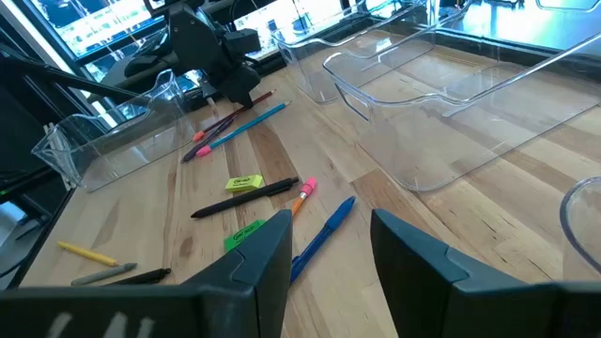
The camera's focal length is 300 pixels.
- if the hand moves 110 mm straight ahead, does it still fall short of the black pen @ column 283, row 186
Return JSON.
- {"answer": true}
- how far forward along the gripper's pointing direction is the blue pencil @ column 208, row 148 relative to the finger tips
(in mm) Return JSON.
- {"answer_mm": 396}
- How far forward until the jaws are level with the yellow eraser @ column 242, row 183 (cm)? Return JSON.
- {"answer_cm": 26.9}
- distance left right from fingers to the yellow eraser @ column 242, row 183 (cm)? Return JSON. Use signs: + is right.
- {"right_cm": -9.4}
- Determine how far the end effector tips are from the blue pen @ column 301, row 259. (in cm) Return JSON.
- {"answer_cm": 17.5}
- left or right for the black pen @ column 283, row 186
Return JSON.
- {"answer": "left"}
